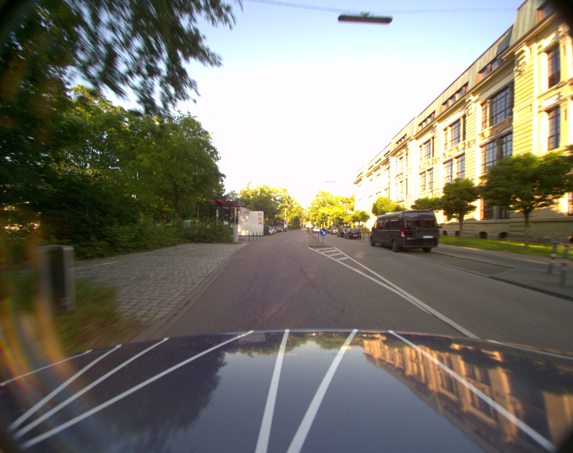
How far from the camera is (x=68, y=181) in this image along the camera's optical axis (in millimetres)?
8625

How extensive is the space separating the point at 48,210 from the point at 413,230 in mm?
19590

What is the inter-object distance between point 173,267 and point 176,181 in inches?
412

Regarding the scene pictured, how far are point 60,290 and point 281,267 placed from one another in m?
7.01

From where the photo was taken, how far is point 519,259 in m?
10.8

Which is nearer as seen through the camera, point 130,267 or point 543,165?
point 130,267

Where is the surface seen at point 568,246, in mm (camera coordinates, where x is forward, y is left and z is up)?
(13744, -19167, -1200)

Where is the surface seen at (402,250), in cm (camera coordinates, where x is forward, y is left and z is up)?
(1157, -662, -125)

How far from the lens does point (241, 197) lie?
57259 millimetres

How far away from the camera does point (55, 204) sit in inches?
371

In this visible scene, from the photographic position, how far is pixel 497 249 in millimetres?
13413

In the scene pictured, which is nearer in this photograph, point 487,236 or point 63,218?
point 63,218

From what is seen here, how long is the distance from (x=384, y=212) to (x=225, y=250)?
25.8 m

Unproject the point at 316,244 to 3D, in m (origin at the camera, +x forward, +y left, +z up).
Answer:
(18.16, -2.59, -1.47)

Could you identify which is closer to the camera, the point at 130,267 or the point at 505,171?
the point at 130,267

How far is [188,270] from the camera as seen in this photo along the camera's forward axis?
7911mm

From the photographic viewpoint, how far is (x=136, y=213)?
1301cm

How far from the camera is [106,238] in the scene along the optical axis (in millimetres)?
10072

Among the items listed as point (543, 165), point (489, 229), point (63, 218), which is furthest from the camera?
point (489, 229)

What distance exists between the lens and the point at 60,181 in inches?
372

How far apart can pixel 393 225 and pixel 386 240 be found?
3.69ft

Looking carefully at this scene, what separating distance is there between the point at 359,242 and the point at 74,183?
23.0 metres

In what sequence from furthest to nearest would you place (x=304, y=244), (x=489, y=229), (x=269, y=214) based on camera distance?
1. (x=269, y=214)
2. (x=489, y=229)
3. (x=304, y=244)
